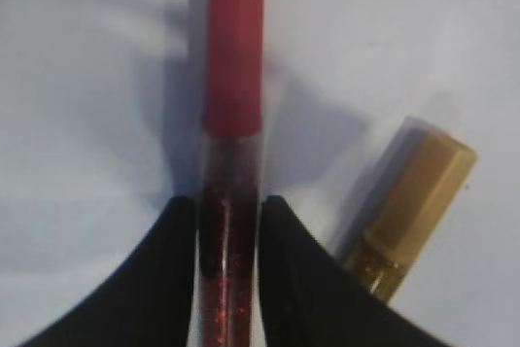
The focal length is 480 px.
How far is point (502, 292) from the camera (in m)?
0.136
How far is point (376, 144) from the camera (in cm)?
11.9
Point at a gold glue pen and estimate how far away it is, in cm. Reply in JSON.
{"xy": [434, 173], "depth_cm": 11.2}
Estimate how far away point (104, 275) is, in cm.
12.8
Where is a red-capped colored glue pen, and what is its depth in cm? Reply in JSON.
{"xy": [231, 122], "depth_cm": 10.3}
